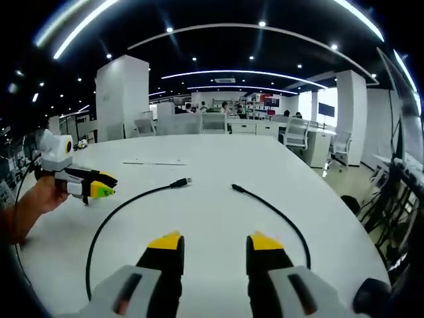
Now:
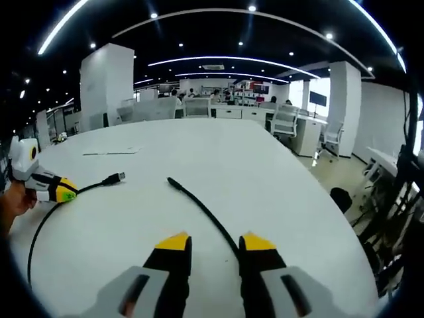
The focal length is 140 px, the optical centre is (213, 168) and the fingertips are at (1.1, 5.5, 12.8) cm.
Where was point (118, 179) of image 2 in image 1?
[185, 183]
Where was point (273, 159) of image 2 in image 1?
[288, 170]
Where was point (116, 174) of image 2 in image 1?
[184, 179]
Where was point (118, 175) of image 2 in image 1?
[186, 179]
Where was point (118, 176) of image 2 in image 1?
[186, 180]
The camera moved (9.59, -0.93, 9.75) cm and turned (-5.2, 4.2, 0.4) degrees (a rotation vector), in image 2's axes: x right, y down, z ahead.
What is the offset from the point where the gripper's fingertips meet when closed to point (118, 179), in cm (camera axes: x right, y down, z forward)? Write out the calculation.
In image 1: (185, 183)
Lens distortion: too large to triangulate
Depth by eye ≈ 21.8 cm
Right of the camera ≈ -17.9 cm
Down from the camera ≈ 2.2 cm
Offset = (right, down, depth) - fingertips = (-17.9, 2.2, 21.8) - (1.1, 5.5, 12.8) = (-19.0, -3.3, 9.0) cm
Would closing now pinch that exact spot? no
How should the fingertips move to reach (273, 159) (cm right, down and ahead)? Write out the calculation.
In image 1: (288, 170)
Lens distortion: too large to triangulate
Depth by eye ≈ 32.0 cm
Right of the camera ≈ 14.6 cm
Down from the camera ≈ -2.0 cm
Offset = (right, down, depth) - fingertips = (14.6, -2.0, 32.0) - (1.1, 5.5, 12.8) = (13.5, -7.5, 19.2) cm
Would closing now pinch that exact spot? no
